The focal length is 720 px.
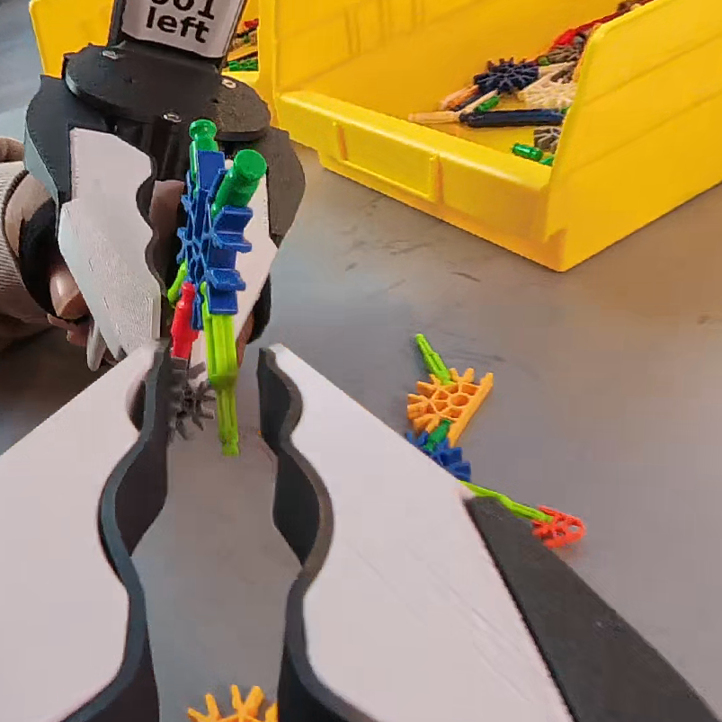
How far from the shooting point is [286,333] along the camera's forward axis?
1.107 ft

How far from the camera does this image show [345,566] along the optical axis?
8.4 cm

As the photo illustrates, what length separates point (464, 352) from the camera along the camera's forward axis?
1.023ft

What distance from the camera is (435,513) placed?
0.095 m

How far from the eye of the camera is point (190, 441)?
287 millimetres

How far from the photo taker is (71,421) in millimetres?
103

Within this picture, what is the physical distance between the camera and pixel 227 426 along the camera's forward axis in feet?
0.494

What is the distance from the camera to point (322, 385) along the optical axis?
0.398ft
